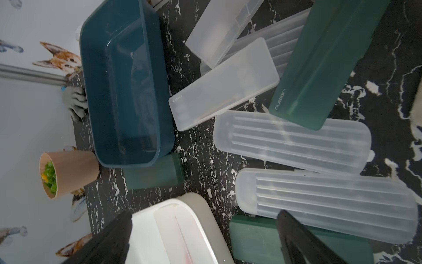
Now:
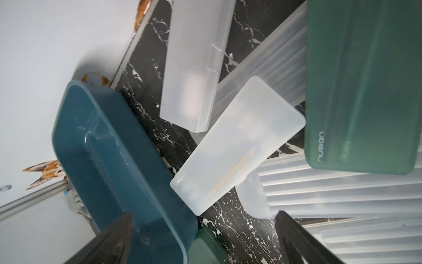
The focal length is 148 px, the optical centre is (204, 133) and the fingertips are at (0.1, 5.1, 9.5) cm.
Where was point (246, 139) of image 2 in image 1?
[237, 85]
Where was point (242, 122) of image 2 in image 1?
[240, 71]
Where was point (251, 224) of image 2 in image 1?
[213, 159]
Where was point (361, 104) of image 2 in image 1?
[315, 76]
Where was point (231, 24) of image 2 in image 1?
[264, 3]
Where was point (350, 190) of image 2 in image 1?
[285, 145]
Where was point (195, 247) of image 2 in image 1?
[163, 162]
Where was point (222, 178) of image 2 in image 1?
[208, 110]
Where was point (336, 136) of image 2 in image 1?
[291, 95]
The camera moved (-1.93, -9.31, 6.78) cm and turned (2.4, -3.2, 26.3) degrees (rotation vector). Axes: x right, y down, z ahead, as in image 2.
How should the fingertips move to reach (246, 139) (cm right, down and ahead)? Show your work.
Same point in image 1: (237, 85)
Lens distortion: small, but non-square pixels can throw off triangulation
Depth by eye ≈ 17.3 cm
Right of the camera = (x - centre x) · depth / focal length = (246 - 204) · 17.3 / 148 = 4.9 cm
Down from the camera = (y - centre y) · depth / focal length = (139 - 133) · 17.3 / 148 = 0.7 cm
From the fingertips = (right, down, depth) - fingertips = (4.9, 0.7, 17.3) - (0.1, 5.1, 9.5) = (4.8, -4.4, 7.8) cm
Would the fingertips close on that exact spot? no
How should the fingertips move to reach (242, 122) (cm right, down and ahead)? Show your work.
Same point in image 1: (240, 71)
Lens distortion: small
With the camera's turn undone = (240, 71) rotated by (-2.4, 3.2, -26.3) degrees = (218, 66)
Disparity in y = 66 - 122 = -56 px
Pixels from centre = 66 - 133 = -67 px
Depth = (focal length · move down - pixels from centre · move ahead) / disparity = (148 · (-9.31) - (-67) · 6.78) / (-56) = (-1377.88 - (-454.26)) / (-56) = -923.62 / (-56) = 16.5 cm
Right of the camera = (x - centre x) · depth / focal length = (242 - 204) · 16.5 / 148 = 4.2 cm
Down from the camera = (y - centre y) · depth / focal length = (122 - 133) · 16.5 / 148 = -1.2 cm
From the fingertips = (right, down, depth) - fingertips = (4.2, -1.2, 16.5) - (0.1, 5.1, 9.5) = (4.1, -6.3, 7.0) cm
Would the fingertips close on that exact spot? no
